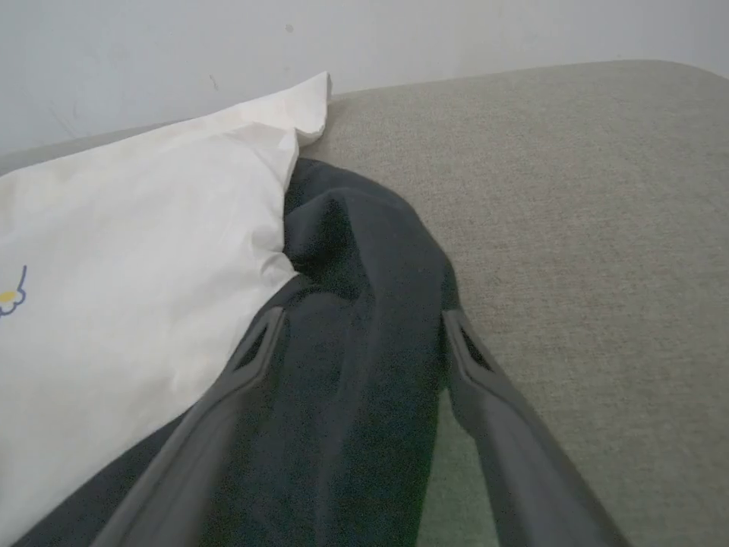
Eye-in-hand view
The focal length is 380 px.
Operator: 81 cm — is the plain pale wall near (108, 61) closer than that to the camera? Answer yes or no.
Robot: yes
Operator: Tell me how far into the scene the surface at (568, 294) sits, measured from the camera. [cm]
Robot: ~15.2 cm
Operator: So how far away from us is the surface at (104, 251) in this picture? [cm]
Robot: ~16.8 cm
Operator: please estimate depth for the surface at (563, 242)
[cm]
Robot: ~17.1 cm
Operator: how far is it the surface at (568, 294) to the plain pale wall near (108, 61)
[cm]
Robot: ~63.2 cm
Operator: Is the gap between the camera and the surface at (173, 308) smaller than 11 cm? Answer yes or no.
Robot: no
